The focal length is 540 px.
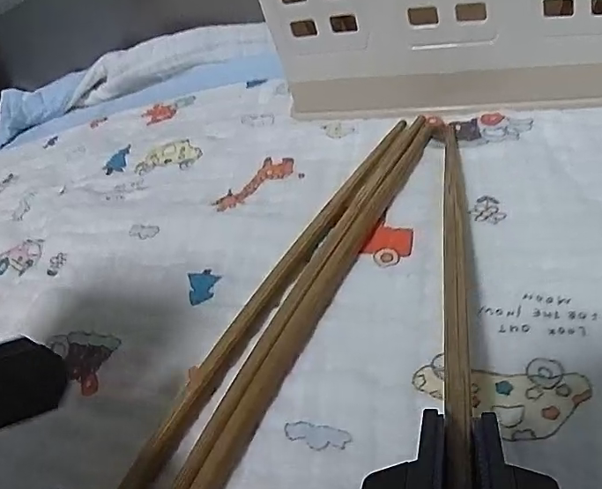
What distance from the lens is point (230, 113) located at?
33.4cm

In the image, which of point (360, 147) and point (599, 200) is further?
point (360, 147)

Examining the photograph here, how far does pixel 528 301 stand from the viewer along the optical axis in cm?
16.1

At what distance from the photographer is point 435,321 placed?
0.169m

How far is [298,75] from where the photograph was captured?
0.284m

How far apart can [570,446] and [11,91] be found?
58.5 cm

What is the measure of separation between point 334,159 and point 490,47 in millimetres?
91

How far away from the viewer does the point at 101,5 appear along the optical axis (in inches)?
16.55

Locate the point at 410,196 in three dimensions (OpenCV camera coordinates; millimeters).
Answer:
(44, -20, 219)

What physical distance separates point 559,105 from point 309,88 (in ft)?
0.428

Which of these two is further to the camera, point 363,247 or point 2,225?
point 2,225

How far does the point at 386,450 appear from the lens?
0.467 ft

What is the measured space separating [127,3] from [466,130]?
1.059 ft

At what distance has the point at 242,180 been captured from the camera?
0.885ft

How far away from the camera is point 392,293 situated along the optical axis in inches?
7.25

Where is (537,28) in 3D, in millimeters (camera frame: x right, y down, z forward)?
(101, -101, 217)

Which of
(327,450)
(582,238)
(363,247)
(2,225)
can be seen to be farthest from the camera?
(2,225)

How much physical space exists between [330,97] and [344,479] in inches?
8.00

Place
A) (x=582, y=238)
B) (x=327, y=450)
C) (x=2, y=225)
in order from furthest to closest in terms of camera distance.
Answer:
(x=2, y=225) → (x=582, y=238) → (x=327, y=450)

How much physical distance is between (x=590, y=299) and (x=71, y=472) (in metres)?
0.191

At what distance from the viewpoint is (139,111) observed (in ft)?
1.289

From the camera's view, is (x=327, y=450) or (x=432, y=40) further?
(x=432, y=40)

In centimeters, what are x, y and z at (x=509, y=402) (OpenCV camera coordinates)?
(5.7, 4.4, 13.9)
